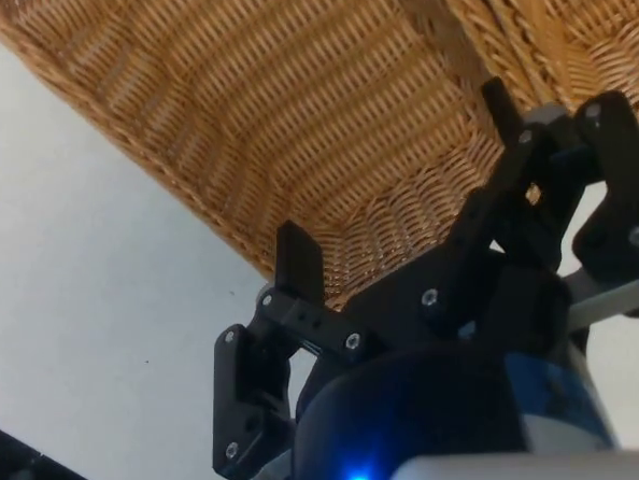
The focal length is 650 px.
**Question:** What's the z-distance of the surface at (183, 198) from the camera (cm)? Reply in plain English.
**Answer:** The z-distance from the camera to the surface at (183, 198) is 38.7 centimeters.

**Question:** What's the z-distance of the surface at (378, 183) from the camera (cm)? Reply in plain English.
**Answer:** The z-distance from the camera to the surface at (378, 183) is 45.0 centimeters.

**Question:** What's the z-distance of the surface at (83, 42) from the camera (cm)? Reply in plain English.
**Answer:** The z-distance from the camera to the surface at (83, 42) is 35.3 centimeters.

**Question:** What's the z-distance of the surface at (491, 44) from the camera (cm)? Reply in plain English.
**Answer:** The z-distance from the camera to the surface at (491, 44) is 33.6 centimeters.

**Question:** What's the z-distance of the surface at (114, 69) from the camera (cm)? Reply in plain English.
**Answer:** The z-distance from the camera to the surface at (114, 69) is 36.5 centimeters.

